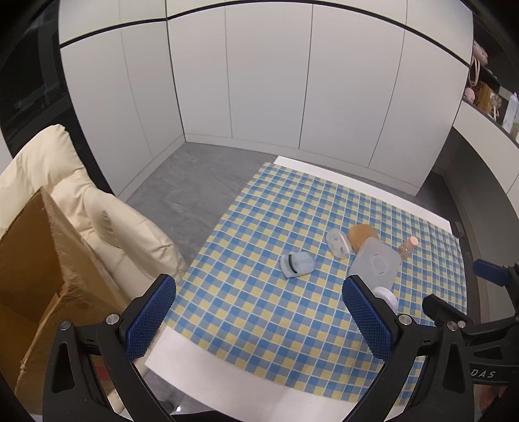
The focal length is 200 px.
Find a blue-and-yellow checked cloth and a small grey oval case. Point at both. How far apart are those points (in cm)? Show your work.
Blue-and-yellow checked cloth: at (291, 331), depth ≈ 24.9 cm
Small grey oval case: at (298, 264), depth ≈ 30.0 cm
Offset in the image plane ≈ 9.1 cm
Depth offset = 30.0 - 24.9 = 5.1 cm
Distance = √(offset in the image plane² + depth offset²) = √(9.1² + 5.1²) = 10.4 cm
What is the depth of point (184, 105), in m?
1.197
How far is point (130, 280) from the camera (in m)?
0.337
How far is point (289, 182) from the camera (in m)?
0.444
